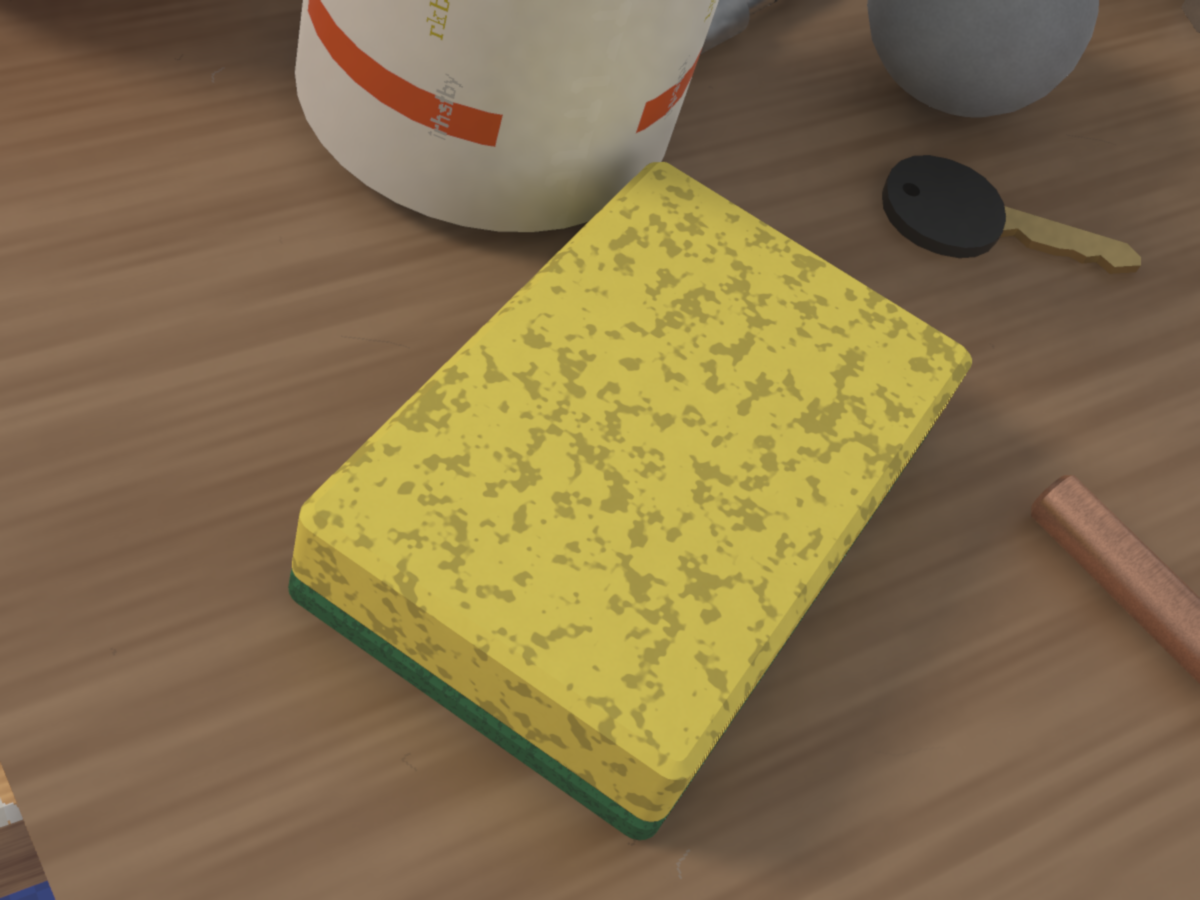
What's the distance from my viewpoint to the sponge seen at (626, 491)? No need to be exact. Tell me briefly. 11 inches, roughly.
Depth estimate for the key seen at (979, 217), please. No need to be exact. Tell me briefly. Depth: 14 inches.
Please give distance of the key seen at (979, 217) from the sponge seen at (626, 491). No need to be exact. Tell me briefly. About 5 inches apart.
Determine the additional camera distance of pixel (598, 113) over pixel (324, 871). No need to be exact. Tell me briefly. Around 2 inches deeper.
